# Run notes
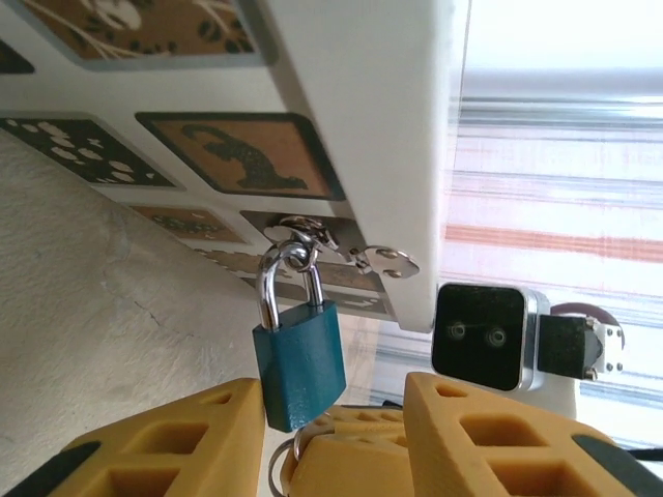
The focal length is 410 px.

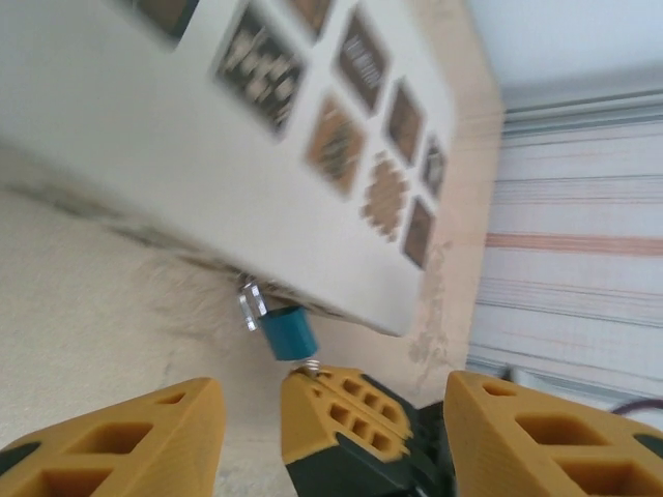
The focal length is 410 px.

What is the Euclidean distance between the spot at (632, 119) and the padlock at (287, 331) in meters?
about 0.762 m

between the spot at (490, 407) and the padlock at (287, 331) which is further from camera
the padlock at (287, 331)

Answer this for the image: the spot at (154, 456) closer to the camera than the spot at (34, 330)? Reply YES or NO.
YES

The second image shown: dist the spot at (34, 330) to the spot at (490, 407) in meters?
about 0.178 m

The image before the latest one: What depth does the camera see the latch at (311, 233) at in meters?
about 0.095 m

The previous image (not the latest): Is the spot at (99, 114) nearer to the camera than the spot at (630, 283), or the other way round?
the spot at (99, 114)

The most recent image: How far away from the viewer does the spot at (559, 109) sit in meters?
about 0.733 m

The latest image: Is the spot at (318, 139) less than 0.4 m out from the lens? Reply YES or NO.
YES

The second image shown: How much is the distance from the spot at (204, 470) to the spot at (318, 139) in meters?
about 0.133 m

